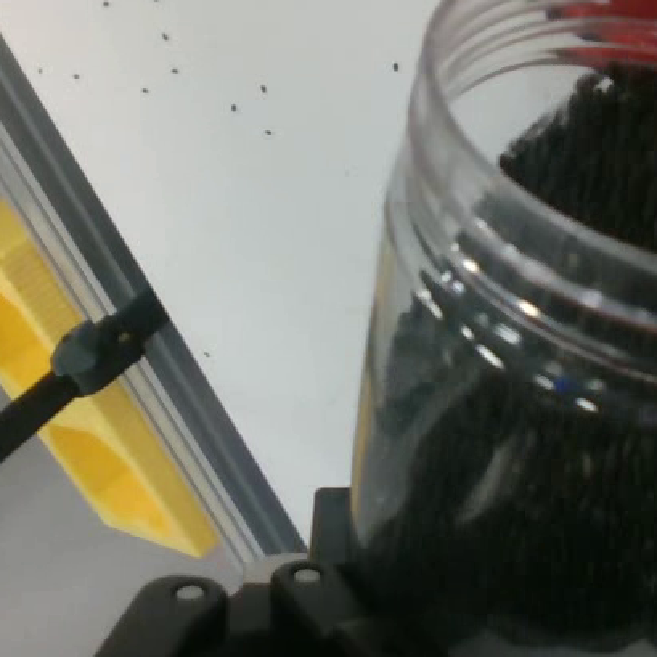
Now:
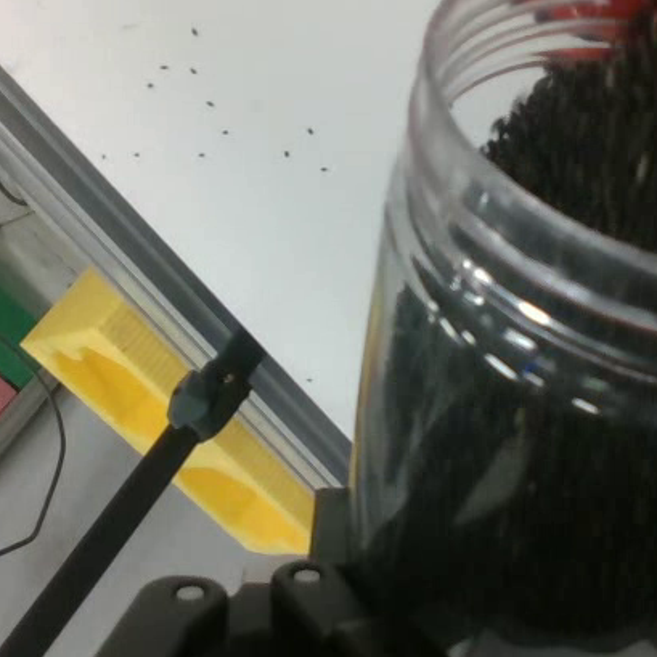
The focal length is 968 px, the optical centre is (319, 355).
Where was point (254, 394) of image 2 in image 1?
[145, 359]
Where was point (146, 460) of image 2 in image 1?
[16, 404]
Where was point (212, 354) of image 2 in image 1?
[111, 309]
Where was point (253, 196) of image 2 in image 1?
[189, 146]
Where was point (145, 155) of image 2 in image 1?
[85, 78]
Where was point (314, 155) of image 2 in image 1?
[263, 114]
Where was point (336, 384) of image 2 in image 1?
[234, 364]
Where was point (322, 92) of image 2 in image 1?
[285, 48]
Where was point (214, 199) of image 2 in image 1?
[148, 142]
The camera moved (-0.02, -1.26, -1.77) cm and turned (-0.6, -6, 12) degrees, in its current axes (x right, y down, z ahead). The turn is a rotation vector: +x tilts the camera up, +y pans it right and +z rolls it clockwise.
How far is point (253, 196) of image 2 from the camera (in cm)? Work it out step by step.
In image 1: (189, 146)
Lens distortion: small
Corrected for the turn = (189, 146) rotated by (0.6, 6, -12) degrees = (249, 159)
Disparity in y = 159 − 196 = -37 px
Pixels from centre = 159 − 355 = -196 px
Depth = (focal length × move down − pixels from centre × move ahead) / disparity = (968 × (-1.26) − (-196) × (-1.77)) / (-37) = (-1219.68 − 346.92) / (-37) = -1566.6 / (-37) = 42.3 cm
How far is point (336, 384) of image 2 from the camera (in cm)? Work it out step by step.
In image 1: (234, 364)
Lens distortion: small
Corrected for the turn = (234, 364) rotated by (0.6, 6, -12) degrees = (338, 361)
Disparity in y = 361 − 384 = -23 px
Pixels from centre = 361 − 355 = 6 px
Depth = (focal length × move down − pixels from centre × move ahead) / disparity = (968 × (-1.26) − 6 × (-1.77)) / (-23) = (-1219.68 − (-10.62)) / (-23) = -1209.06 / (-23) = 52.6 cm
